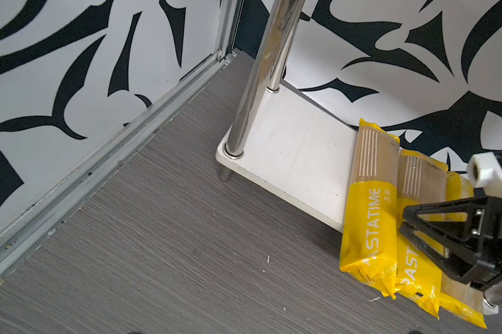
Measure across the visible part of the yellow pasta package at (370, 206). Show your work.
Real size ≈ 6.7 cm
Endpoints: (346, 205), (396, 209)
Size in pixels = √((396 − 346)² + (209 − 205)²) = 50 px
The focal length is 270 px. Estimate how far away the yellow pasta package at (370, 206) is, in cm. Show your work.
Depth = focal length × real size / size in pixels = 270 × 6.7 / 50 = 36.2 cm
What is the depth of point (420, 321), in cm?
43.5
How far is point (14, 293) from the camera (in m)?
0.273
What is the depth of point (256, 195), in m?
0.433
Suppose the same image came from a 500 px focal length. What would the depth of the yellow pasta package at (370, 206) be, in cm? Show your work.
Depth = focal length × real size / size in pixels = 500 × 6.7 / 50 = 67.0 cm
